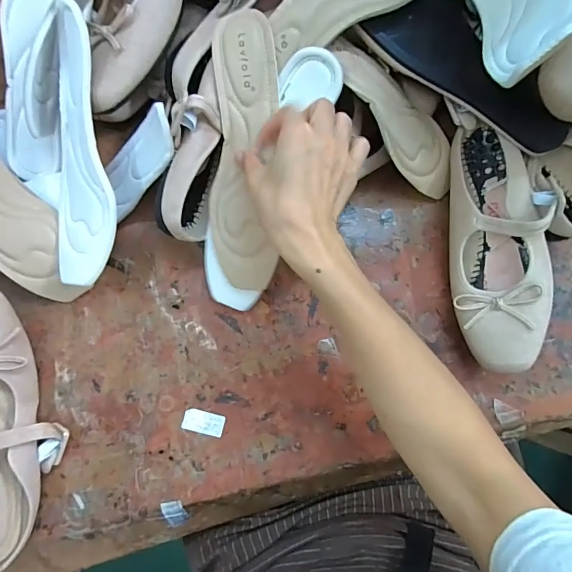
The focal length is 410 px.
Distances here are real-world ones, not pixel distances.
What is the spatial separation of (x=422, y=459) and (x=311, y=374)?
0.140 m

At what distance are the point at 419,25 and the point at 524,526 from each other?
39.5 centimetres

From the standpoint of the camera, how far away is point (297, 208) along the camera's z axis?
11.70 inches

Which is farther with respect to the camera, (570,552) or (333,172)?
(333,172)

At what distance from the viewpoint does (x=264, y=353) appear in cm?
41.2

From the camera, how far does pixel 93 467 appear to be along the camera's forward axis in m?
0.403

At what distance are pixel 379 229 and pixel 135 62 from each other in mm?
281

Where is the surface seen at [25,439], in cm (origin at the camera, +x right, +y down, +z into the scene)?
(-23.7, 14.0, 37.1)

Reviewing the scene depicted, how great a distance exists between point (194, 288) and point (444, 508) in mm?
292

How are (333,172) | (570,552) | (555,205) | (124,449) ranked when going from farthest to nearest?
(124,449) → (555,205) → (333,172) → (570,552)

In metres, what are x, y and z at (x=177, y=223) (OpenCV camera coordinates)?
(-0.099, -0.057, 0.370)

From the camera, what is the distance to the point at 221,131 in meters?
0.370

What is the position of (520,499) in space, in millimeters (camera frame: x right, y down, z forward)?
(151, 137, 262)

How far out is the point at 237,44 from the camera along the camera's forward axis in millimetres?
354

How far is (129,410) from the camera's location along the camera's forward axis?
407 millimetres

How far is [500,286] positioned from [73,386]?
0.442 meters

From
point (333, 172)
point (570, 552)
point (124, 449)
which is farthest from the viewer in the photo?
point (124, 449)

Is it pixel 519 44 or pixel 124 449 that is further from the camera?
pixel 124 449

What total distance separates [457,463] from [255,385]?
0.197m

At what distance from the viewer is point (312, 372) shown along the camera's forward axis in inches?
16.27

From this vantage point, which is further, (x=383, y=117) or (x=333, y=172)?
(x=383, y=117)

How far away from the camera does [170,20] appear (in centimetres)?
37.1

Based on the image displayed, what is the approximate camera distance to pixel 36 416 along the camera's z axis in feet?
1.282
